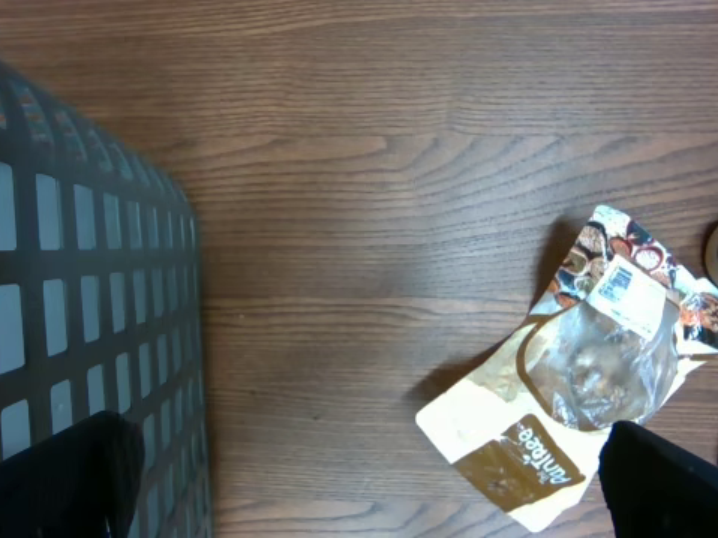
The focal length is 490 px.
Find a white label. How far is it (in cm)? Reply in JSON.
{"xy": [625, 297], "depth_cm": 31.9}
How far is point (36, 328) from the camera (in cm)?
14.7
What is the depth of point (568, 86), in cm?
36.2
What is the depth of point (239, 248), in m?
0.378
